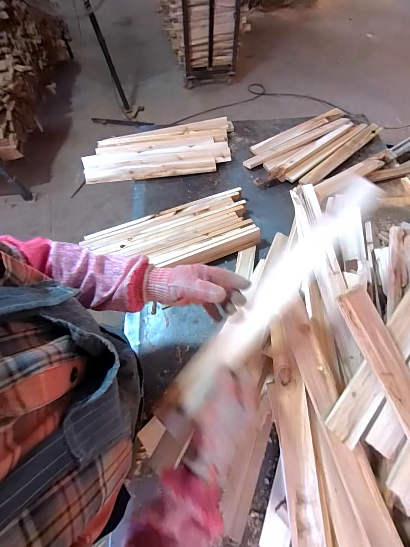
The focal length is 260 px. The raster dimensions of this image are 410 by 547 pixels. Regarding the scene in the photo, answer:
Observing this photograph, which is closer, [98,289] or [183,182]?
[98,289]

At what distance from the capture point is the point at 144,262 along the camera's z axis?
1.408ft

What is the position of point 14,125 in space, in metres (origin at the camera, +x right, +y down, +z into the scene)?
(-1.082, -0.852, 1.406)

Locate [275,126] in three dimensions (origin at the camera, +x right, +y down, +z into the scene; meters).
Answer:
(0.303, -0.636, 1.014)

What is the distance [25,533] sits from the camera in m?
0.18

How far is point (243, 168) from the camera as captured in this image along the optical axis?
0.91 meters

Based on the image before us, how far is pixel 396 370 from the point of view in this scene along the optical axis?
0.39 metres

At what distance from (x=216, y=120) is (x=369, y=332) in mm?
961

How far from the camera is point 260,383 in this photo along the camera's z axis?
537 millimetres

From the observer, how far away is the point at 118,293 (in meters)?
0.39

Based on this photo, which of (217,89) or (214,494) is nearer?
(214,494)

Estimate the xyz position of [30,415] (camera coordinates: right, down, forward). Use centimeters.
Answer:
(-13.9, 11.0, 22.3)

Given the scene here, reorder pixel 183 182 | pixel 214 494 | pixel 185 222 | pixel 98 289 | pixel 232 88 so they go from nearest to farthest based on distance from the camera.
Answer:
pixel 214 494 < pixel 98 289 < pixel 185 222 < pixel 183 182 < pixel 232 88

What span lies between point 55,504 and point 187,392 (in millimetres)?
220

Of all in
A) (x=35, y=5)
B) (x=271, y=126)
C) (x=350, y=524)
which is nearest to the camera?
(x=350, y=524)

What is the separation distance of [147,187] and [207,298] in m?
0.64

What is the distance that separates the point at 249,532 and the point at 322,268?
516 mm

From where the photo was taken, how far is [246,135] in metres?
0.99

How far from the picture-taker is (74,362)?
0.27 metres

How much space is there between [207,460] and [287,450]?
0.671 feet

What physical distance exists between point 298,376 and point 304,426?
7.7cm

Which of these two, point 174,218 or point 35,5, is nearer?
point 174,218

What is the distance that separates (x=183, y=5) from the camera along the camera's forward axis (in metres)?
1.74
